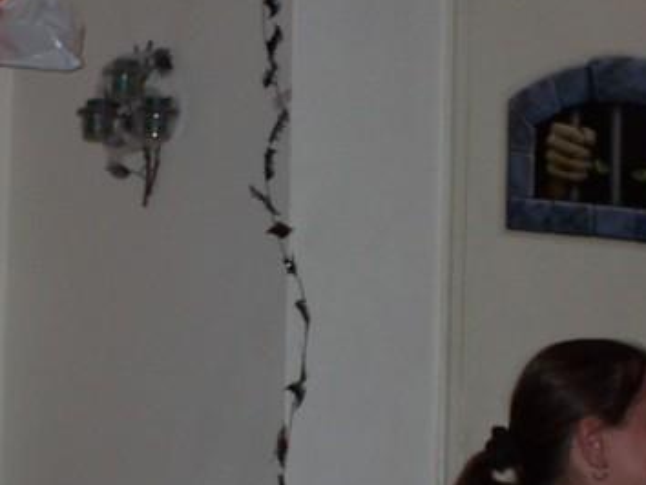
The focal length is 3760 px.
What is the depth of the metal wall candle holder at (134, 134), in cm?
527.0
